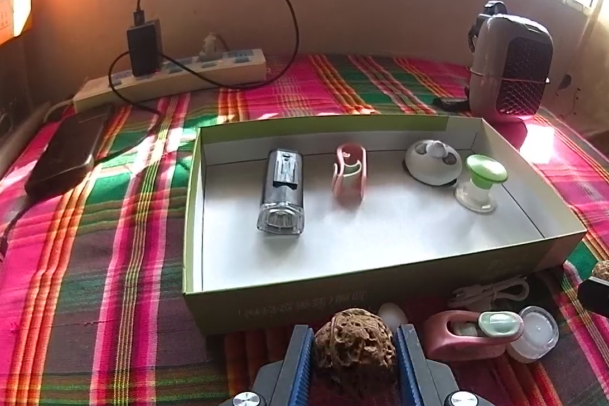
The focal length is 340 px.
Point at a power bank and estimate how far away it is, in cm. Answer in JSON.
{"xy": [68, 153], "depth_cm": 22.8}
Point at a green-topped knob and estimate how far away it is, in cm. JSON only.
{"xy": [481, 184], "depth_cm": 23.4}
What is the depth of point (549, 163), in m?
0.33
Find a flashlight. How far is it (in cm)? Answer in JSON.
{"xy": [283, 192], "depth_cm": 19.6}
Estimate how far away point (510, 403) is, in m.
0.15
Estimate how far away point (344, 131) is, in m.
0.26
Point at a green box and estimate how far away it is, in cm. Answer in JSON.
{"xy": [297, 304], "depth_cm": 15.1}
